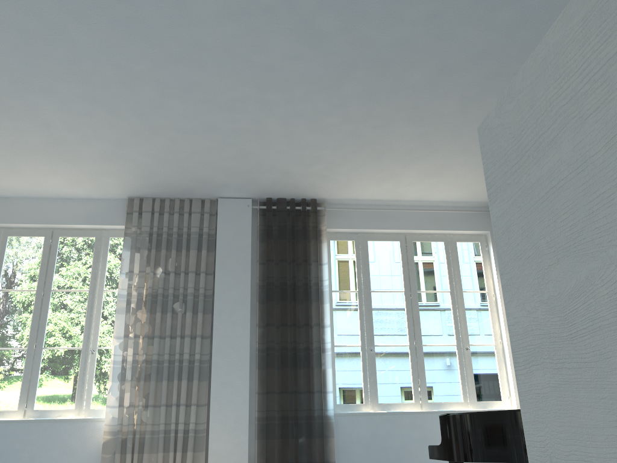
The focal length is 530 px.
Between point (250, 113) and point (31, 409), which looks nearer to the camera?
point (250, 113)

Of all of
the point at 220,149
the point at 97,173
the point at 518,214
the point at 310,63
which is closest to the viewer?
the point at 518,214

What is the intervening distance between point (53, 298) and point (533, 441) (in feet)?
19.4

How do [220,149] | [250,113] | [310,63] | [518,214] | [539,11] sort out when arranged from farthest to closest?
[220,149] > [250,113] > [310,63] > [539,11] > [518,214]

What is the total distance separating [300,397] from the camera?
541 centimetres

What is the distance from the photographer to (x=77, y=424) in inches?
202

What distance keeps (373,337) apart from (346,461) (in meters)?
1.29

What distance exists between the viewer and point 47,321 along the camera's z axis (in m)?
5.53

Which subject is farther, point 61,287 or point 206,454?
point 61,287

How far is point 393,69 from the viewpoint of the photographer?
13.0 feet

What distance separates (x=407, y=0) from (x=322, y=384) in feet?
11.8

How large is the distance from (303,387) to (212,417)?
0.94 m

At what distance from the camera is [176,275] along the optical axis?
18.7ft

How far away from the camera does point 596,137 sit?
386mm

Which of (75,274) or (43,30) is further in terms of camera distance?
(75,274)

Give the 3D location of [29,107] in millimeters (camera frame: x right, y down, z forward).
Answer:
(-2246, -1050, 4297)

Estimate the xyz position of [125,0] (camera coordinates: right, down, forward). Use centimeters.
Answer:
(-113, -146, 328)

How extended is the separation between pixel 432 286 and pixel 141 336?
3203 mm

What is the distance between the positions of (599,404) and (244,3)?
3398mm

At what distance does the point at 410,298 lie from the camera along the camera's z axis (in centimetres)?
601

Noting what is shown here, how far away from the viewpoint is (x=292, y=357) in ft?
17.8

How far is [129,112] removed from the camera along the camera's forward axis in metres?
4.39

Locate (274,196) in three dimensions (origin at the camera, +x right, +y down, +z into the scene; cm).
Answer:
(-38, -46, 599)
